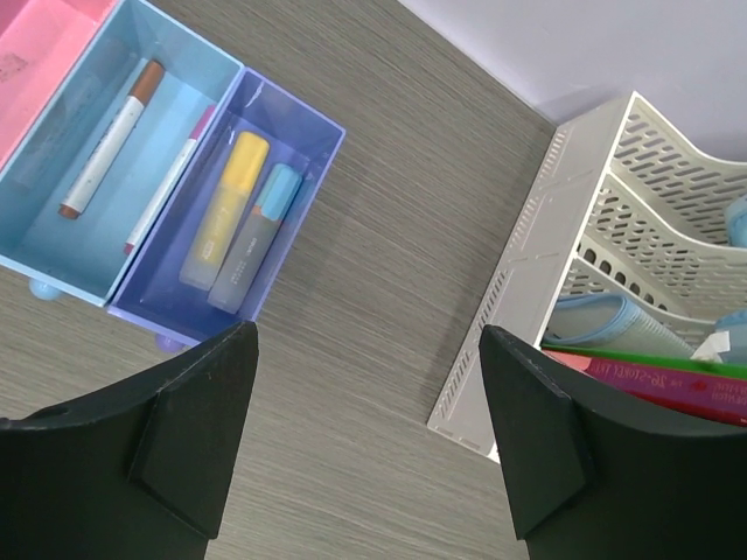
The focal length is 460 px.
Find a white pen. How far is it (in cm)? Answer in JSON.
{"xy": [112, 140], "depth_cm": 30.5}
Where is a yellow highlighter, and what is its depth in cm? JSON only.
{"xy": [208, 250], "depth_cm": 31.7}
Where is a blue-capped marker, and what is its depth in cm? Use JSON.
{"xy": [252, 244], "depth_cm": 32.9}
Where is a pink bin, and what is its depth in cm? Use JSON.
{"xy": [44, 34], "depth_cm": 30.3}
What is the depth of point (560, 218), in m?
0.380
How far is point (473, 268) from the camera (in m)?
0.419
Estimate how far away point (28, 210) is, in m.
0.277
